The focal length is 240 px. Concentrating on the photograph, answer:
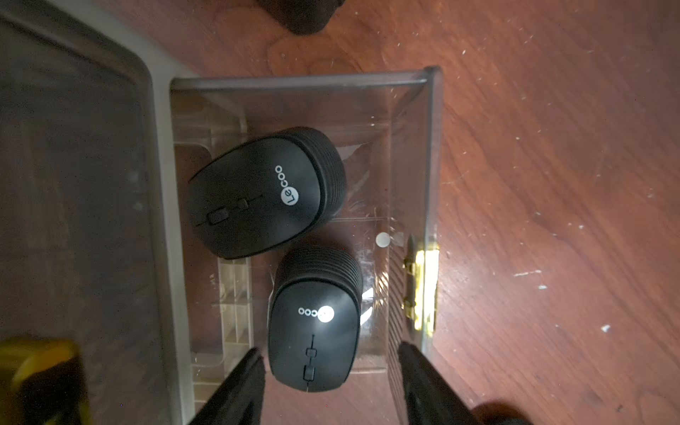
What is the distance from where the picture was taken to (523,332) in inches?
7.23

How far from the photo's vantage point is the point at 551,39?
15.3cm

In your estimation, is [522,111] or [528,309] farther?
[528,309]

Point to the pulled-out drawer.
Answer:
(428,165)

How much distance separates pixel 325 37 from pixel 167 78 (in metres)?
0.109

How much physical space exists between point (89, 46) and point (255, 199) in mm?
70

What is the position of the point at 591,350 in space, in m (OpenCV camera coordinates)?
(0.196, 0.094, 0.181)

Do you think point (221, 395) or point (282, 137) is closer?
point (221, 395)

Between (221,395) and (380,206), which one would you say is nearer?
(221,395)

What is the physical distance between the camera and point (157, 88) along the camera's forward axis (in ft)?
0.292

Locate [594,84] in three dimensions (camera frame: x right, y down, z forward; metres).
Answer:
(0.169, -0.082, 0.155)

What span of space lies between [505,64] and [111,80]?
0.682ft

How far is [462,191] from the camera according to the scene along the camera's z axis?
171 mm

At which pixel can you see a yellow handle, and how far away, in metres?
(423, 287), 0.119 metres

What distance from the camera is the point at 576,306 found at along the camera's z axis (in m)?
0.177

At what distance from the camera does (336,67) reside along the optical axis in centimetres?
16.3

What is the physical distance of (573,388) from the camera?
0.187 m

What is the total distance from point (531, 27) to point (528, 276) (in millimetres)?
157

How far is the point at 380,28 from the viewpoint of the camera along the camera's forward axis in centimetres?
15.8
